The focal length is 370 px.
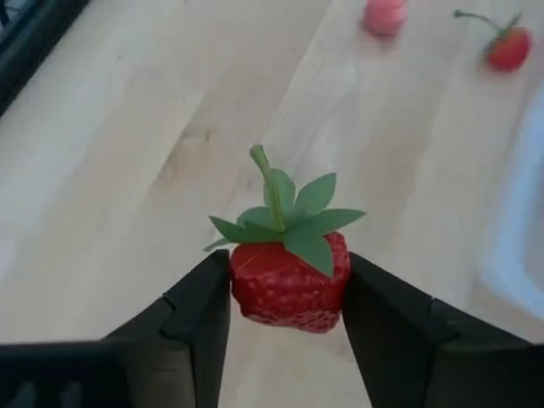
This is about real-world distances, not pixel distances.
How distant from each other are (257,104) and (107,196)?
0.109m

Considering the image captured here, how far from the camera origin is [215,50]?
0.815 ft

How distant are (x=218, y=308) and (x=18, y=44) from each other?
24.6 cm

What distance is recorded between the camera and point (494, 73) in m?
0.248

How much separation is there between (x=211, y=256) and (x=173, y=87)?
171mm

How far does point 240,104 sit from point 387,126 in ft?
0.306

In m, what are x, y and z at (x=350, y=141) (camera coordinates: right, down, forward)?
(0.048, -0.039, 0.230)

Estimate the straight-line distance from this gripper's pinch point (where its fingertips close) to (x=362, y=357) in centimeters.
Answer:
3.1

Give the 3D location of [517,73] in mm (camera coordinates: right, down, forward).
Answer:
(162, -87, 248)

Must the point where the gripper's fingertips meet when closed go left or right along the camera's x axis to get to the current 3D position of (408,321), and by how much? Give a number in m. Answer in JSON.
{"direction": "right", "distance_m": 0.019}

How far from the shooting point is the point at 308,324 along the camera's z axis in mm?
95

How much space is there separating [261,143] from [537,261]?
0.170 meters

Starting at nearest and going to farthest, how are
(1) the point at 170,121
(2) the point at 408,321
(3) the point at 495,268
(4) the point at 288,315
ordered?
(2) the point at 408,321 < (4) the point at 288,315 < (3) the point at 495,268 < (1) the point at 170,121

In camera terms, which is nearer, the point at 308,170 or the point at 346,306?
the point at 346,306

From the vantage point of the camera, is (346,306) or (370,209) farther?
(370,209)

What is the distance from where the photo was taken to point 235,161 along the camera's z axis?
0.731ft

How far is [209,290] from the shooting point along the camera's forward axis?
7.7 cm

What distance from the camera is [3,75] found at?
0.725 feet

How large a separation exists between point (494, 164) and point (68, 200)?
0.842 ft

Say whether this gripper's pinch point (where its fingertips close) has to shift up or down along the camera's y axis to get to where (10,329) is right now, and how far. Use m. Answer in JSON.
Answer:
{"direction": "down", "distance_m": 0.047}

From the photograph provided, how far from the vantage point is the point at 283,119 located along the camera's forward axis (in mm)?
233

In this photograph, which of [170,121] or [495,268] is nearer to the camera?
[495,268]

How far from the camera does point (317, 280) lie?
89mm

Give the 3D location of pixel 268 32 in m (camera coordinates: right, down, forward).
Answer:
(-0.003, -0.119, 0.254)

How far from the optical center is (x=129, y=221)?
209 millimetres

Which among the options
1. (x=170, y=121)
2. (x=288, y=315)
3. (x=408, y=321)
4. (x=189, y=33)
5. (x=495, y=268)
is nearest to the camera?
(x=408, y=321)

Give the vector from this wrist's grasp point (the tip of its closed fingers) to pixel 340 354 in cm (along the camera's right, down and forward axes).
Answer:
(3.0, 5.7, 8.0)
